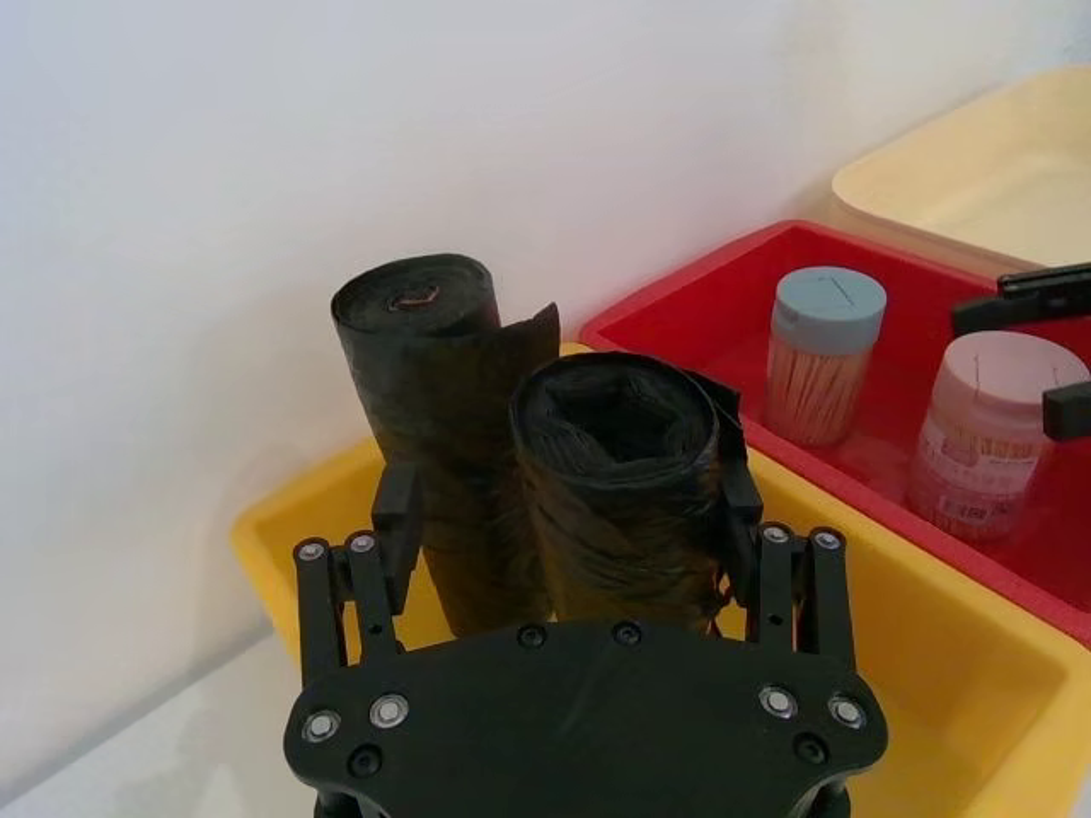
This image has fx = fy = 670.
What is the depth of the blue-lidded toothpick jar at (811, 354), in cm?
30.5
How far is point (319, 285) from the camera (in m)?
0.26
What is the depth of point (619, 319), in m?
0.35
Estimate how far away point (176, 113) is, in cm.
20.2
